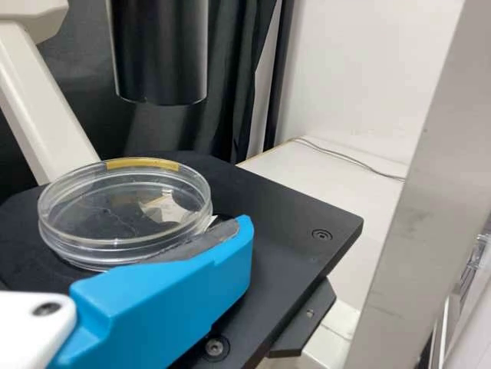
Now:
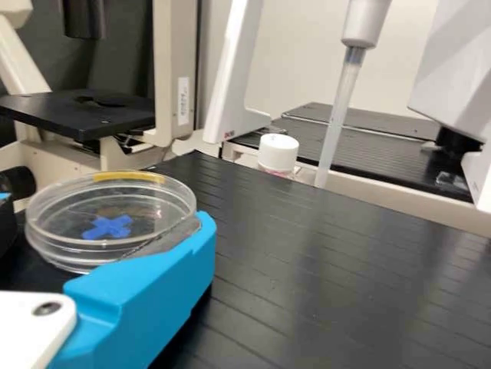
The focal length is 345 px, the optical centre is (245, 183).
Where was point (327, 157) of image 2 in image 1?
out of view
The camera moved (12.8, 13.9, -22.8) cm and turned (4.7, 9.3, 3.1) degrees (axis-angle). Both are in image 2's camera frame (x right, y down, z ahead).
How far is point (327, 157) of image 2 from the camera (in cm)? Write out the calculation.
Same point in image 1: out of view, so can't triangulate
Depth by eye ≈ 33.8 cm
